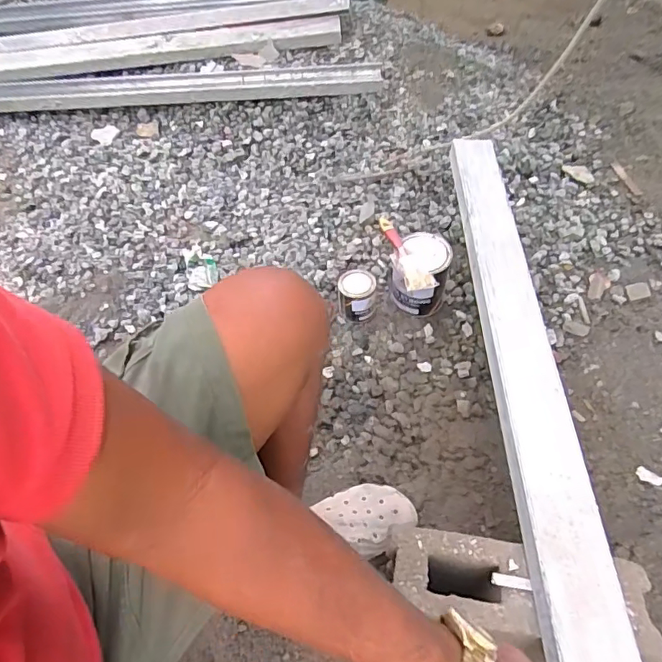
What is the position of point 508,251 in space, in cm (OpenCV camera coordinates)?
(28.2, -12.6, 82.1)

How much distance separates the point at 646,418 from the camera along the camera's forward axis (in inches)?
35.16

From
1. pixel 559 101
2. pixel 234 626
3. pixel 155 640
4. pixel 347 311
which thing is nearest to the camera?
pixel 155 640

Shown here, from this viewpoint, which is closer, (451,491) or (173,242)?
(451,491)

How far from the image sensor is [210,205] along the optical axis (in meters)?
1.34

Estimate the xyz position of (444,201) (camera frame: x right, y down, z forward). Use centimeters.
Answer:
(27.1, -30.9, 123.3)

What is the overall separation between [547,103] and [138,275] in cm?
122.0

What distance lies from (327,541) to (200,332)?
0.21 m

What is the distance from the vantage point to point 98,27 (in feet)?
5.40

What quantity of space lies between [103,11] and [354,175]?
1.10m

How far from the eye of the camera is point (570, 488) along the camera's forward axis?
582mm

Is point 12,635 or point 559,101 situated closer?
point 12,635

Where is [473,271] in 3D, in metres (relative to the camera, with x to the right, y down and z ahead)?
(0.228, -0.096, 0.828)

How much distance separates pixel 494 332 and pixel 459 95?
37.87 inches

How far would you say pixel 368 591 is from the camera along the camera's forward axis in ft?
1.10

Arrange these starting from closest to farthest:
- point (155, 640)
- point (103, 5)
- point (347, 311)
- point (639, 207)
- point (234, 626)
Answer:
point (155, 640), point (234, 626), point (347, 311), point (639, 207), point (103, 5)

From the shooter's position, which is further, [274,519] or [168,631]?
[168,631]

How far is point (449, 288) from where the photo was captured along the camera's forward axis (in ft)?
3.49

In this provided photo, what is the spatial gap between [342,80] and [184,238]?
27.42 inches

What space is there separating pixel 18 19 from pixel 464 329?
1.90 m

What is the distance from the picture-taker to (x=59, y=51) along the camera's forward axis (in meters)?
1.66

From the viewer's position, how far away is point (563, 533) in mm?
553

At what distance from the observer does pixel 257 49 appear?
5.273 feet
